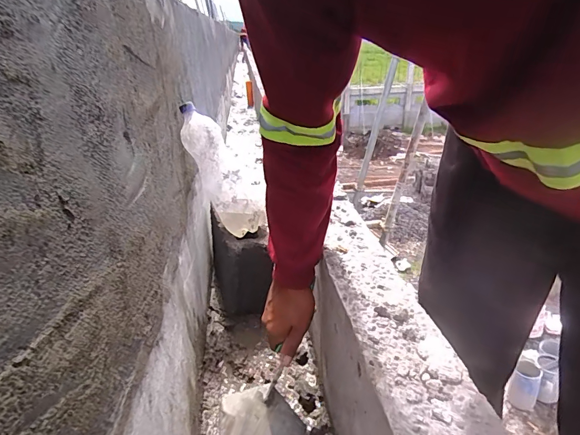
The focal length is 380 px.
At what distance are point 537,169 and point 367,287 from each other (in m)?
0.25

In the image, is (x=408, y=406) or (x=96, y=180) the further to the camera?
(x=96, y=180)

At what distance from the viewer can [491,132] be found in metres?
0.28

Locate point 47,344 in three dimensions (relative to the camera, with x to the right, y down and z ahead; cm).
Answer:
(-16.1, 8.4, 25.1)

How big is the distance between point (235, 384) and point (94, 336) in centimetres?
47.3

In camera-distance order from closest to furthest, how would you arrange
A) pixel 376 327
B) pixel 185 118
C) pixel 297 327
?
pixel 376 327 < pixel 297 327 < pixel 185 118

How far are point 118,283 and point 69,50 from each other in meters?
0.22

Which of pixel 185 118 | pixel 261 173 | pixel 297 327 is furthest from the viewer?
pixel 261 173

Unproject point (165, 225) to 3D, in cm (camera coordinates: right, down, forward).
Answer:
(-19.5, 1.3, 59.5)

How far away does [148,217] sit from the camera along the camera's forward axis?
50.9 cm

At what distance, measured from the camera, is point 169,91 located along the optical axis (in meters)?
0.80

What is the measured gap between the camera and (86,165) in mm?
349

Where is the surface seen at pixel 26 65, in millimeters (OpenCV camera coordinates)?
(-192, -111, 277)

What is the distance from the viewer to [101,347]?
0.32 m

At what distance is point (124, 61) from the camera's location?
511 mm

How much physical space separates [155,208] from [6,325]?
0.34 metres

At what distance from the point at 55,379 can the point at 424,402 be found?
28.4cm

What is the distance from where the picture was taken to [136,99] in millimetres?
547

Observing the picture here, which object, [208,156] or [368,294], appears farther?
[208,156]

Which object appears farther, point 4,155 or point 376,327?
point 376,327

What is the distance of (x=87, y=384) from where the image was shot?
29.1 centimetres

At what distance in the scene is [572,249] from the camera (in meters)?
0.40

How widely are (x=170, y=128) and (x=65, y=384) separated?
577 millimetres
